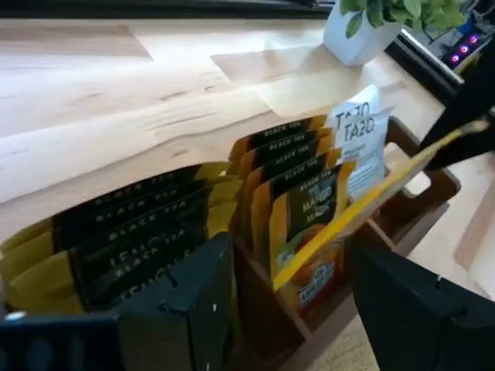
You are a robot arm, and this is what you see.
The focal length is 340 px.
Along the tool axis, the white sachet at x=360, y=129 sits beyond the tool tip by 0.106m.
Compared with the fingertips, the white sachet at x=360, y=129 sits off to the side by 0.047m to the right.
The TCP, moving up or down in the tool frame to center on the white sachet at x=360, y=129, needs to go 0.021m up.
